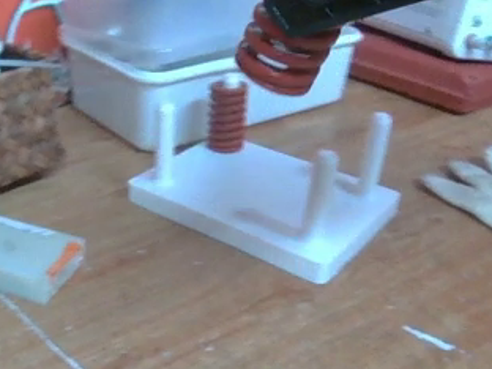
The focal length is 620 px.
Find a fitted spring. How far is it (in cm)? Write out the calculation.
Location: (229, 96)
Edges: (225, 152), (229, 80)
Size in pixels = sqrt((229 - 225)^2 + (152 - 80)^2) = 72 px
Actual size ≈ 5.7 cm
Distance from the camera = focal length * actual size / size in pixels = 620 * 5.7 / 72 = 49.1 cm
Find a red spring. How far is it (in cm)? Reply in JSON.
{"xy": [281, 62], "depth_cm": 20.2}
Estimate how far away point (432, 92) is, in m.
0.626
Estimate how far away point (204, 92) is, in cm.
51.3
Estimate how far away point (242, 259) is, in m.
0.393
